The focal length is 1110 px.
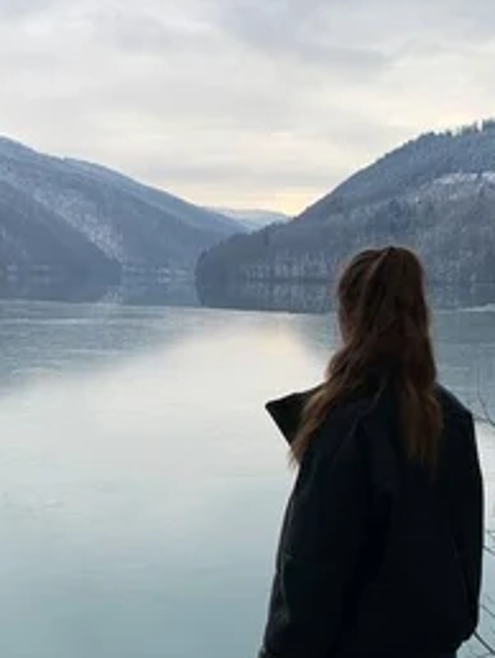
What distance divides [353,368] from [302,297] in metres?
75.7

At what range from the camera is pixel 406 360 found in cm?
222

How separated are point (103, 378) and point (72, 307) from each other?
35.7m

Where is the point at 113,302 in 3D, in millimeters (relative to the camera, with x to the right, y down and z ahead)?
(-9314, -1782, 77225)

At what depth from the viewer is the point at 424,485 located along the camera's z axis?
2.17 meters

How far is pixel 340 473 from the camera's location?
82.5 inches

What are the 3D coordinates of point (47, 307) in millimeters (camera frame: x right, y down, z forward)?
(-12041, -1251, 66610)

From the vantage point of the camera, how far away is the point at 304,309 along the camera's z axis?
64279 millimetres

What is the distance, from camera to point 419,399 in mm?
2187

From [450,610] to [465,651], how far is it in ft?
30.0

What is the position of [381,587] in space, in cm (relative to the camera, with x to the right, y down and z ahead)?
(26, 50, 212)

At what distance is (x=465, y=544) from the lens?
226cm

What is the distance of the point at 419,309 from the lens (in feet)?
7.46

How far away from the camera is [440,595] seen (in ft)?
7.08

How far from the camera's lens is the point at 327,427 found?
2.16 m
